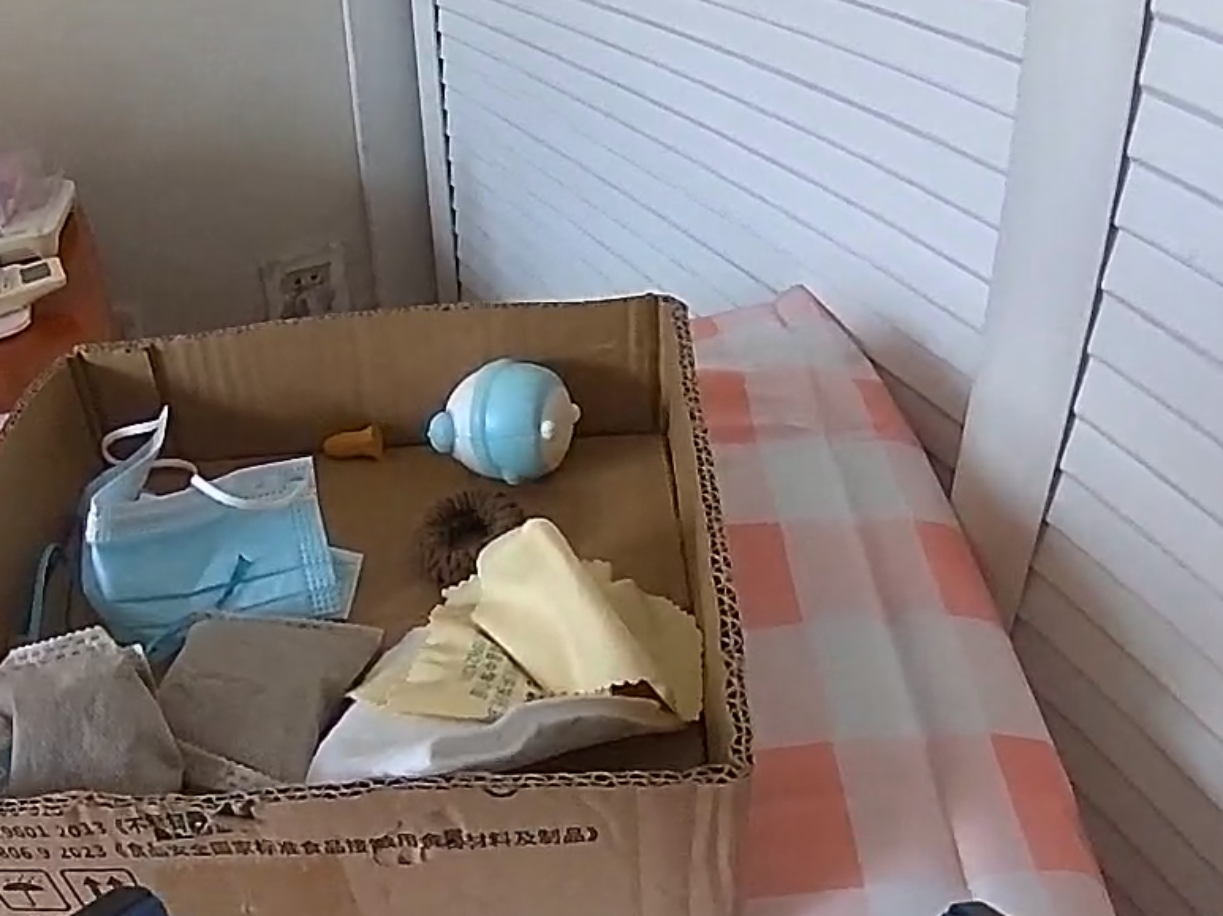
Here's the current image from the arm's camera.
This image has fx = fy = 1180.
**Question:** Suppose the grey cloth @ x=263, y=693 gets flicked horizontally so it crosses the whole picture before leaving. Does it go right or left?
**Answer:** right

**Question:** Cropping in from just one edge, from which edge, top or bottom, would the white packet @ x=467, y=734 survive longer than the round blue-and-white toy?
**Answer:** top

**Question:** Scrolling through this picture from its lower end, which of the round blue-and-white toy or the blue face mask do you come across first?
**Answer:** the blue face mask

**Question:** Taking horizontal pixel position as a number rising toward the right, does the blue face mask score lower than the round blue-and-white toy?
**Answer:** yes

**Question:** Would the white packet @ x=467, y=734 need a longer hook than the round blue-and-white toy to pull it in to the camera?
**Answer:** no

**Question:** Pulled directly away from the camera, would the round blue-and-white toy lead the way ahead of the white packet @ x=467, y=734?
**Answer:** yes

